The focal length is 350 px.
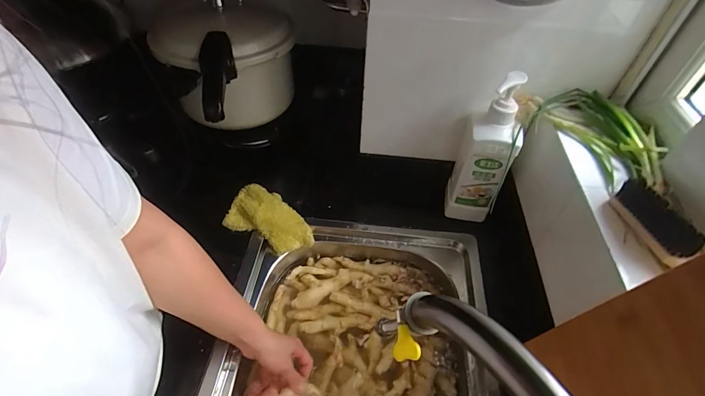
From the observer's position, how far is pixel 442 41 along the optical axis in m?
0.520

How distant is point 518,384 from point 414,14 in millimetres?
474

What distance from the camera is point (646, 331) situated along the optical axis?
0.303 m

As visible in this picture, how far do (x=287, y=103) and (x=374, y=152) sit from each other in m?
0.240

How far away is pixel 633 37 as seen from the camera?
491 millimetres

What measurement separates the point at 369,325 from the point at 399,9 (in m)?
0.502

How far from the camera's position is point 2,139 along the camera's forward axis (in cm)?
20.6

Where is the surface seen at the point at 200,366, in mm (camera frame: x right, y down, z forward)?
(-218, 242, 506)

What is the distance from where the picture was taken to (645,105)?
1.643 ft

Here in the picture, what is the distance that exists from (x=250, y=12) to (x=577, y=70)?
58.7 centimetres

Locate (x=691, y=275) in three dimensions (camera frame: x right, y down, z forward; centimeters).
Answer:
(27.0, 6.1, 28.0)

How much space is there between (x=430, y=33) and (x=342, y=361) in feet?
1.718

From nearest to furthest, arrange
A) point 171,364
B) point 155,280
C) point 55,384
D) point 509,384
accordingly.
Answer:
1. point 509,384
2. point 55,384
3. point 155,280
4. point 171,364

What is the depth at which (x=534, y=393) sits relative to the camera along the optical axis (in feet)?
0.566

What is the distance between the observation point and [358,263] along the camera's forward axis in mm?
693

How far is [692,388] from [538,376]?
194mm

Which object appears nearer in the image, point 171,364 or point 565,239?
point 171,364

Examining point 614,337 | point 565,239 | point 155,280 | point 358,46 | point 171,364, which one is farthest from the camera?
point 358,46

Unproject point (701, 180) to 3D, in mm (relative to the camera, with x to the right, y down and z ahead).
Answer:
(408, -20, 411)

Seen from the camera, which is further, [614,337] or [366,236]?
[366,236]

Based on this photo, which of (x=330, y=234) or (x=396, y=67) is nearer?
(x=396, y=67)

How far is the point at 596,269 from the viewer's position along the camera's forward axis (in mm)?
573

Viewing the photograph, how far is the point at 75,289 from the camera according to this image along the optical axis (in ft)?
0.875
